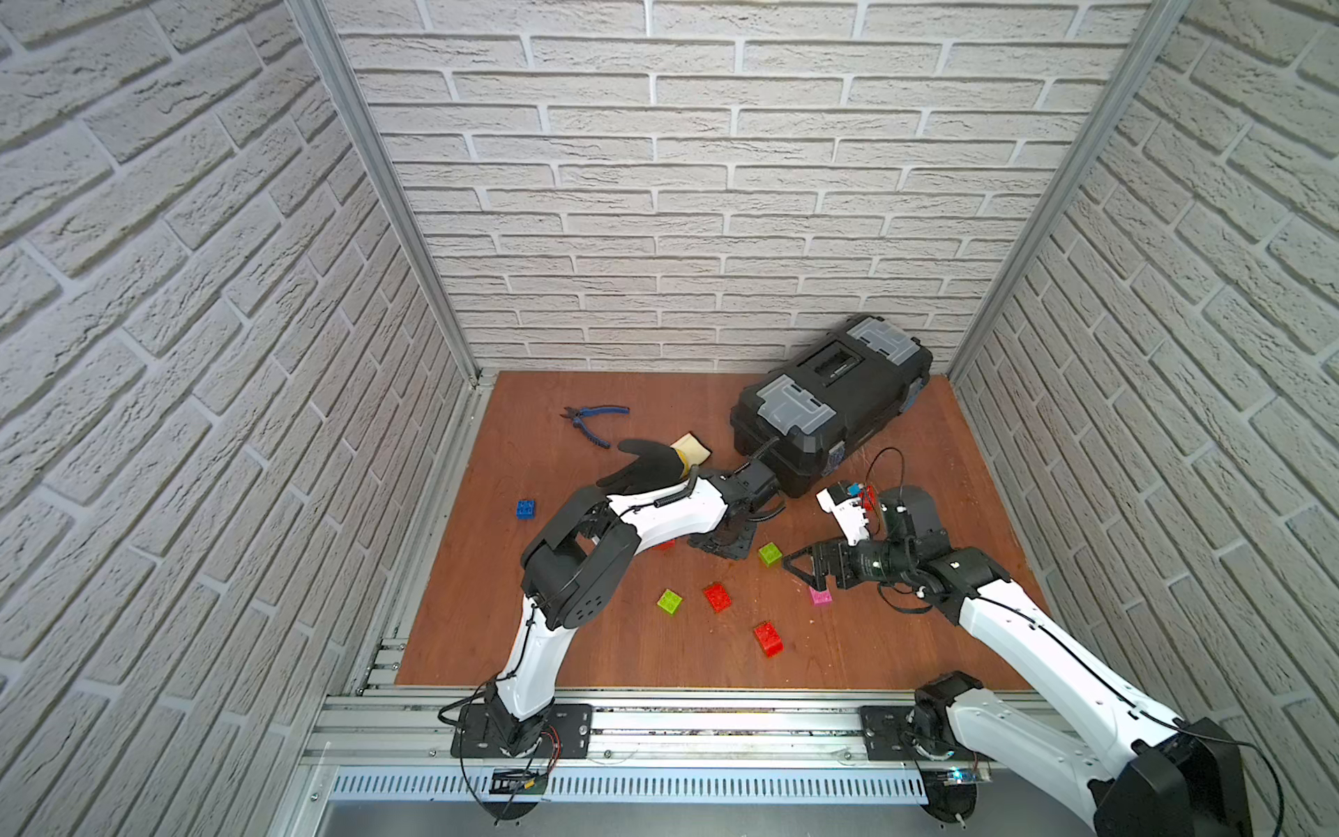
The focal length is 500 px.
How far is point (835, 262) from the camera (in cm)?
104.7
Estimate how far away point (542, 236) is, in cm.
99.7
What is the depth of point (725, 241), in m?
1.01
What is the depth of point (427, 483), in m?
1.08
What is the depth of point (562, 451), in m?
1.09
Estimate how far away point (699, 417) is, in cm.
115.2
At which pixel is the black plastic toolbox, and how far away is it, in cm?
(790, 427), 90.5 cm
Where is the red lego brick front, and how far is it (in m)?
(770, 642), 0.832 m
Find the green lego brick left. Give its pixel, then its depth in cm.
(669, 601), 86.9 cm
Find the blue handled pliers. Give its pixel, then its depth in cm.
(577, 416), 112.5 cm
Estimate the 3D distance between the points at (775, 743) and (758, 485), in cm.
38.4
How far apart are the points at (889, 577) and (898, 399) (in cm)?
46.2
